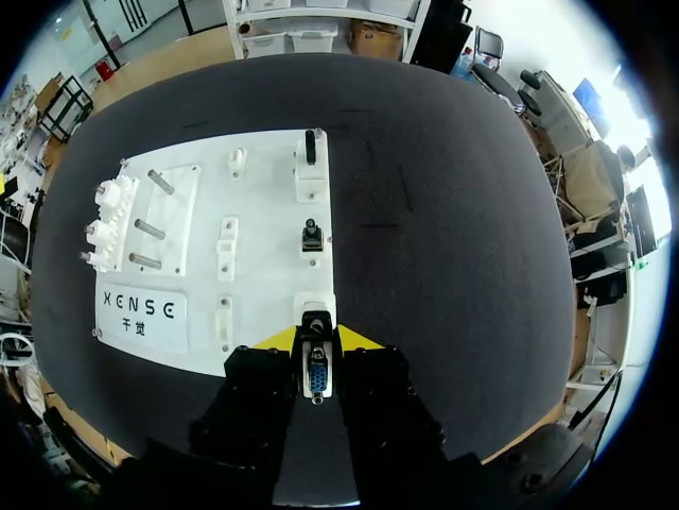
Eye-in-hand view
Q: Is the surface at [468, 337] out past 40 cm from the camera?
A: no
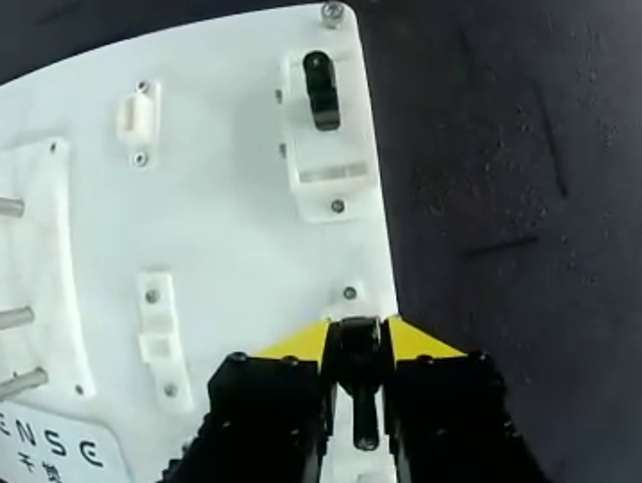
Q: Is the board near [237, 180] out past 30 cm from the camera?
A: no
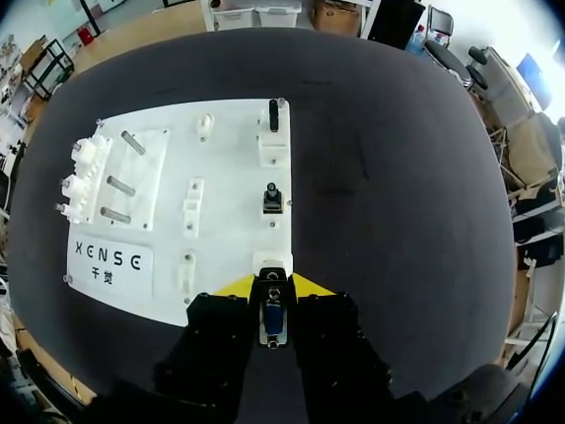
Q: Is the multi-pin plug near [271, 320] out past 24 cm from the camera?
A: no
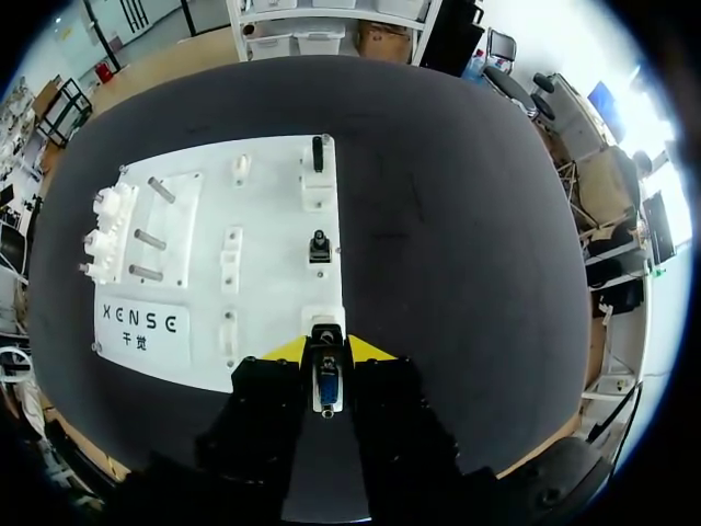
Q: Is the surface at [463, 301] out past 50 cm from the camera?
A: no
